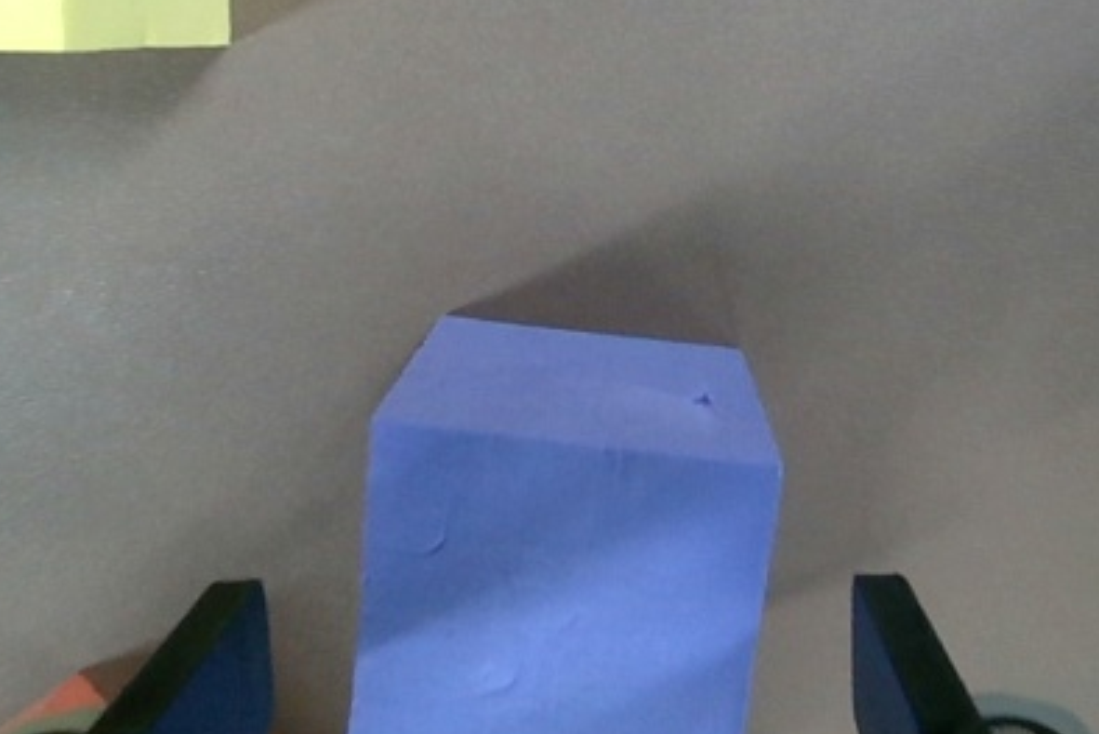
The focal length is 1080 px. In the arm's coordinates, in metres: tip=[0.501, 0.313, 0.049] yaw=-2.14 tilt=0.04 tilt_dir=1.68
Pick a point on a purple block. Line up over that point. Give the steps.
Purple block: pixel (573, 506)
Spot straight below the gripper: (560, 604)
Error right in the picture ≈ 0.003 m
Error up in the picture ≈ 0.018 m
Picture right, in the arm's axes = (cos(yaw), sin(yaw)) = (cos(-2.14), sin(-2.14)) = (-0.539, -0.842)
Picture up, in the arm's axes = (-sin(yaw), cos(yaw)) = (0.842, -0.539)
Move = error right · picture right + error up · picture up = 0.003 · (-0.539, -0.842) + 0.018 · (0.842, -0.539) = (0.014, -0.012) m
New position = tip + move = (0.501, 0.313) + (0.014, -0.012) = (0.515, 0.301) m
Length of the move = √(0.014² + (-0.012)²) = 0.018 m
Lined up already (within 0.02 m)? 0.018 < 0.02, so yes
